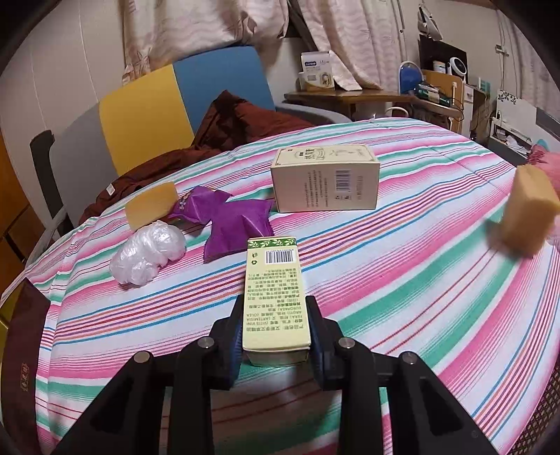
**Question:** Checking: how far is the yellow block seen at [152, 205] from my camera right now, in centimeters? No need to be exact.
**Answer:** 21 cm.

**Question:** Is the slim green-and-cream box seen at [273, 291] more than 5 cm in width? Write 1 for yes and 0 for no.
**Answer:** 0

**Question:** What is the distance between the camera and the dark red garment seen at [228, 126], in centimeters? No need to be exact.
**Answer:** Its depth is about 67 cm.

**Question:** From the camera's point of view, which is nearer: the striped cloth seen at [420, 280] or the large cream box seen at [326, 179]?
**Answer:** The closer one is the striped cloth.

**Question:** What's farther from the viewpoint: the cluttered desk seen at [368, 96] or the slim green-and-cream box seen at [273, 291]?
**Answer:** My answer is the cluttered desk.

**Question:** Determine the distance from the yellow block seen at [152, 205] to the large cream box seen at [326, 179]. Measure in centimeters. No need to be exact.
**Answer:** roughly 18 cm

